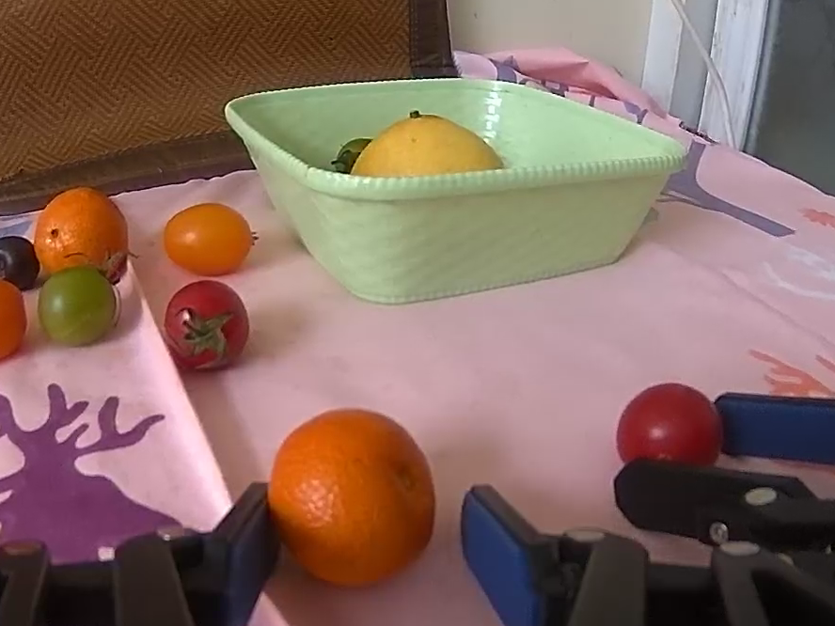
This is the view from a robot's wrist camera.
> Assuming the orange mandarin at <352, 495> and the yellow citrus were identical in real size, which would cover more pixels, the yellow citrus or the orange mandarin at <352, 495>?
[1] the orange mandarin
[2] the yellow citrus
1
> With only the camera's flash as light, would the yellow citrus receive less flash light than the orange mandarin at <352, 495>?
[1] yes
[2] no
1
